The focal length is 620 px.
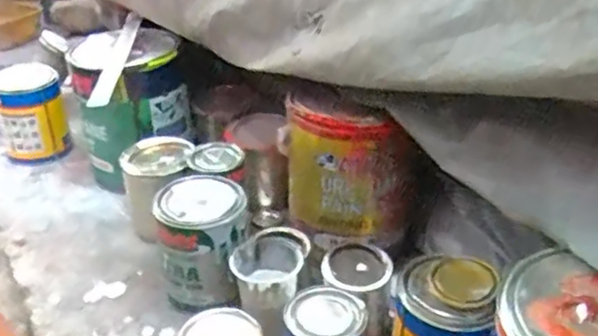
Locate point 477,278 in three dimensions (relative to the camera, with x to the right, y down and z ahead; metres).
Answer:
(0.167, 0.104, 0.575)

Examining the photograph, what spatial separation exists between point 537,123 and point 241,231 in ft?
1.101

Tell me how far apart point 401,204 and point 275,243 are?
0.156 meters

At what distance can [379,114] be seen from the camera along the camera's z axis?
2.223ft

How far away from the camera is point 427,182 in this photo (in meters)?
0.678

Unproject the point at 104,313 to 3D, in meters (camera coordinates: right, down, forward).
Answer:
(-0.228, 0.171, 0.732)

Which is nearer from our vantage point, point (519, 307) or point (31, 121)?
point (519, 307)

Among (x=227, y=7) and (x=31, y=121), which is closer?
(x=227, y=7)

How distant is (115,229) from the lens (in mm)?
882

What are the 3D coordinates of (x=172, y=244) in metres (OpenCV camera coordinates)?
(-0.137, 0.084, 0.681)

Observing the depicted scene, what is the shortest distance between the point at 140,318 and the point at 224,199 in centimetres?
17.7

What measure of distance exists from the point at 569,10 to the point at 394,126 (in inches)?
10.64

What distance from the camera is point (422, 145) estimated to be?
0.656 meters

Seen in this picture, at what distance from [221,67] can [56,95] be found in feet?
0.881

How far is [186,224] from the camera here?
676mm

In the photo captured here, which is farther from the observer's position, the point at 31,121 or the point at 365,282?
the point at 31,121

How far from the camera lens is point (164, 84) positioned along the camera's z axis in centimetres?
90.6

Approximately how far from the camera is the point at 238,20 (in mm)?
755

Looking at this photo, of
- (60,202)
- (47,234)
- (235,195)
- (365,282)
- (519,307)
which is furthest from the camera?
(60,202)

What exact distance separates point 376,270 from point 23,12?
1.260 meters

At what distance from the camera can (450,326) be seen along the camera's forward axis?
0.540 meters

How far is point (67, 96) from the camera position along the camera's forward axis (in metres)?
1.093

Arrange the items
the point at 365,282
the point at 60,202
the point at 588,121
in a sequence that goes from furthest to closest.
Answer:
the point at 60,202
the point at 365,282
the point at 588,121
